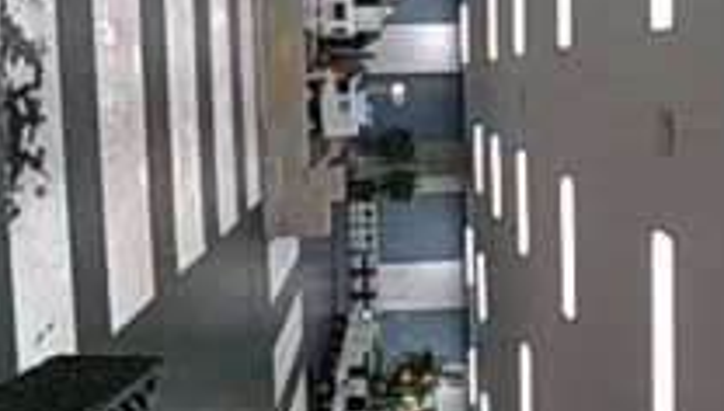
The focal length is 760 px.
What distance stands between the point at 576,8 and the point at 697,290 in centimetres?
309.5

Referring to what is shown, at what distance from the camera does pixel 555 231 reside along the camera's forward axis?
7.425 meters

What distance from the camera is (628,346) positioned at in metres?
5.179

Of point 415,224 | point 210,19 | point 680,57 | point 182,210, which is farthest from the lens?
point 415,224

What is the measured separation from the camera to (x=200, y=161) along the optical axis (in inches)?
187.24

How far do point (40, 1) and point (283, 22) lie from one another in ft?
15.912

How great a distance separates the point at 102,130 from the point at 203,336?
1.934 metres

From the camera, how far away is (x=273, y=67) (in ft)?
23.899

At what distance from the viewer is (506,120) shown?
1056.4 centimetres

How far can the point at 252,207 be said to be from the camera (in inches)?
253.88

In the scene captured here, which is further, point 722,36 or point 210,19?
point 210,19

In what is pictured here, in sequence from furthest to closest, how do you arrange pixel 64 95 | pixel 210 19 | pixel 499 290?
pixel 499 290 > pixel 210 19 > pixel 64 95

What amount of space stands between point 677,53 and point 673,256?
45.19 inches

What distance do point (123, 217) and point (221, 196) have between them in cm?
183.5

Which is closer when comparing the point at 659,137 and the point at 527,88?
the point at 659,137

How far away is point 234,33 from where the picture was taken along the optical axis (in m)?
5.775

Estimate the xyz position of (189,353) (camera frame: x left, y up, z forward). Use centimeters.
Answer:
(95.4, -82.5, 453.2)

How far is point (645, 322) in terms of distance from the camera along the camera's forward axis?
15.548ft

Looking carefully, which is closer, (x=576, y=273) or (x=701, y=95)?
(x=701, y=95)

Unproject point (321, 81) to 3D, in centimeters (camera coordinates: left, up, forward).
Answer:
(48.8, 157.5, 959.8)

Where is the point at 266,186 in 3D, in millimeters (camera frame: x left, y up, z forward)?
(842, 187, 7005)

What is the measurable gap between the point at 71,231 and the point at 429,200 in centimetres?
1391.0

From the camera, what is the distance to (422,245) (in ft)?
55.040
